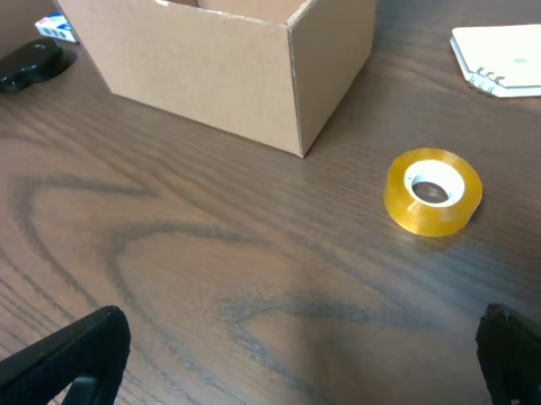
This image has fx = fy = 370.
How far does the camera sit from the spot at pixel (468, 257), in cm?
20.3 centimeters from the camera.
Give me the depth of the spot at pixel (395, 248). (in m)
I'd estimate 0.213 meters.
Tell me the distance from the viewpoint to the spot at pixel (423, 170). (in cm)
About 22.3 centimeters from the camera.
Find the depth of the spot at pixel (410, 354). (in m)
About 0.180 meters.
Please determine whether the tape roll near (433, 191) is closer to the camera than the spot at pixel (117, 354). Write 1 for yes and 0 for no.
0
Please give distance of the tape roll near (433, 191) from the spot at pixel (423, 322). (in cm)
The distance is about 8.6 centimeters.
